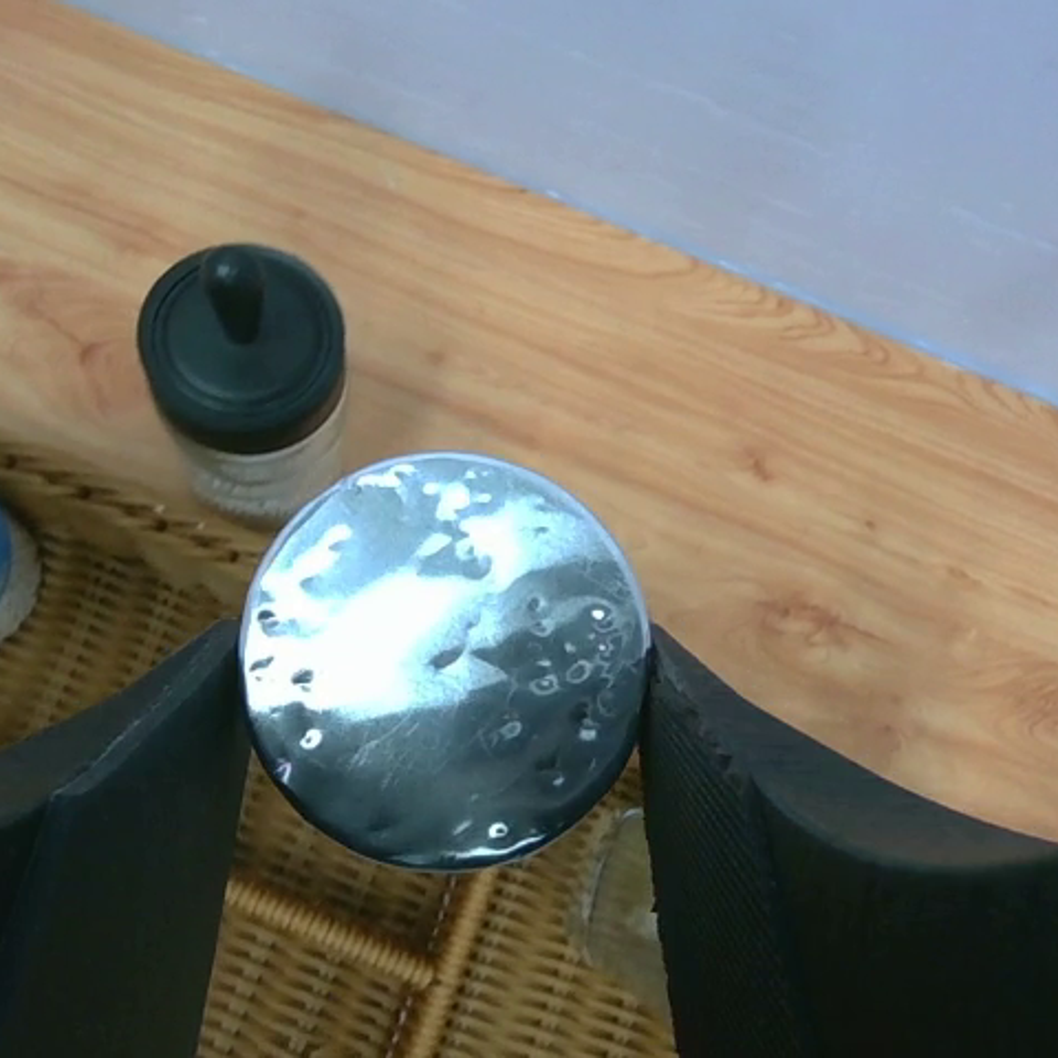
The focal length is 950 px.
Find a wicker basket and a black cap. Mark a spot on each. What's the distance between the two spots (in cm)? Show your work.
Wicker basket: pixel (380, 959), depth ≈ 28.6 cm
Black cap: pixel (243, 320), depth ≈ 26.6 cm
Gap in the image plane ≈ 19.3 cm
Depth gap = 28.6 - 26.6 = 2.0 cm
Distance = sqrt(gap in the image plane^2 + depth gap^2) = sqrt(19.3^2 + 2.0^2) = 19.4 cm
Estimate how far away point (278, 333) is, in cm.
28.2
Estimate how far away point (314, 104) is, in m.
0.435
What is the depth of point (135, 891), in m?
0.097
